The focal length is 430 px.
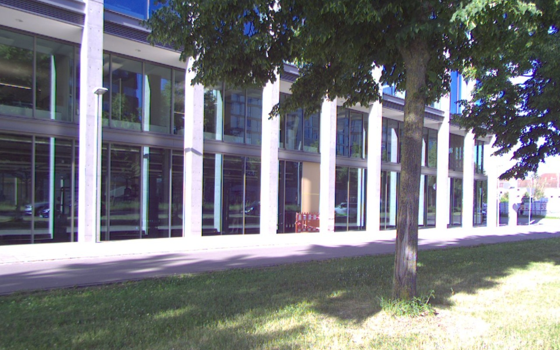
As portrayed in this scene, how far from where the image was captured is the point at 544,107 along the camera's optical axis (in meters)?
12.5

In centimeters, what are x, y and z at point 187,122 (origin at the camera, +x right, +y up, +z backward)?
(-344, 184, -1605)

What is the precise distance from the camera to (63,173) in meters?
16.1

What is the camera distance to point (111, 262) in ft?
31.5

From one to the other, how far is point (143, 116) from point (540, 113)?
1331 centimetres

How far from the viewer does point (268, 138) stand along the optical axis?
18376mm

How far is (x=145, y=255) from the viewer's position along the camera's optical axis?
1089 cm

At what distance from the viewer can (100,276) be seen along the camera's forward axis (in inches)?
316

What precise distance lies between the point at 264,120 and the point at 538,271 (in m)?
11.9

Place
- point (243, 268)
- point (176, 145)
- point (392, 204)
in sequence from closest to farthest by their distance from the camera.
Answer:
point (243, 268) < point (176, 145) < point (392, 204)

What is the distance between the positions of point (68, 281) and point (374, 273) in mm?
5834

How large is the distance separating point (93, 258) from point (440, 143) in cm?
2403

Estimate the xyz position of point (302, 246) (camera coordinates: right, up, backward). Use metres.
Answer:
(0.70, -2.21, -13.78)

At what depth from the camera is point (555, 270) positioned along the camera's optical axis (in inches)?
371

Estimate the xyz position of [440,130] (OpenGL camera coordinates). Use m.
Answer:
(10.38, 2.77, -28.76)

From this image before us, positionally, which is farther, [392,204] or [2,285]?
[392,204]

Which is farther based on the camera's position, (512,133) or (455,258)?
(512,133)

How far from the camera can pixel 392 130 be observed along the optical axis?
3149cm

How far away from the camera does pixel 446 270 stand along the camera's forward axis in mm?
9385

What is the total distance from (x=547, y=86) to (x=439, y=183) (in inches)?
706

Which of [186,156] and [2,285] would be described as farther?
[186,156]

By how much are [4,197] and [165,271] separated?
7959 millimetres

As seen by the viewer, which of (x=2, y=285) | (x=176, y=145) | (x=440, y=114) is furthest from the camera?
(x=440, y=114)
